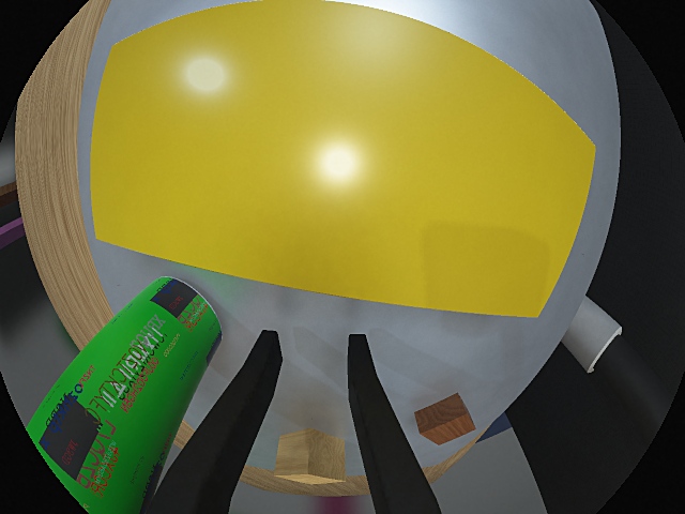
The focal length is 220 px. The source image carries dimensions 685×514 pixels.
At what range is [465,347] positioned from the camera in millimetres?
119

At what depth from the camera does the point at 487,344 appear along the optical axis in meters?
0.120

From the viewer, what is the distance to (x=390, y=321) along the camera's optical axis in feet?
0.353

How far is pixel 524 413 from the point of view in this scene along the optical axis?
1.490ft

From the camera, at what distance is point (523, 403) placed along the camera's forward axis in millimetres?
475

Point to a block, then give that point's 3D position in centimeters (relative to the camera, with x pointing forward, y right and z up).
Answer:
(444, 420), at (12.9, 7.9, -12.7)

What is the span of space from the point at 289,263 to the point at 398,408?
0.157 meters

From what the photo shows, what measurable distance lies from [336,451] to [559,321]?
0.754 feet

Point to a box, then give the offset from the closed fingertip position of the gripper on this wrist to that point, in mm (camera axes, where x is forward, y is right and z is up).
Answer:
(338, 157), offset (-42, 12, 65)

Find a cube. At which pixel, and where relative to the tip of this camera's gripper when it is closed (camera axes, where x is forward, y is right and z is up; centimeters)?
(310, 457), offset (3.9, -1.3, -12.5)

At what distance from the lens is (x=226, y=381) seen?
13.1 cm

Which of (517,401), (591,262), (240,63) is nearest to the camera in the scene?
(240,63)

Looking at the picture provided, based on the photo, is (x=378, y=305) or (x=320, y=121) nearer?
(x=320, y=121)

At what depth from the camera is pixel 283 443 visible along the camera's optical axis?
0.520 feet

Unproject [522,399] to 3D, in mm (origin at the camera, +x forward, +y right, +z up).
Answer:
(485, 626, -496)

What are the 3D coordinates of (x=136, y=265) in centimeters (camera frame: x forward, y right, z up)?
(9.3, -12.1, -0.5)

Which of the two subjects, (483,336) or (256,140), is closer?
(256,140)

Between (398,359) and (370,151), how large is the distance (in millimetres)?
113

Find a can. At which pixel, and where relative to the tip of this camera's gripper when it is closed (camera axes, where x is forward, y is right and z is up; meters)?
[155,380], offset (-0.042, -0.053, -0.003)

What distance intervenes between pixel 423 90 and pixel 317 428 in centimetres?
23.3

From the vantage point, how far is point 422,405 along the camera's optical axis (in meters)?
0.147
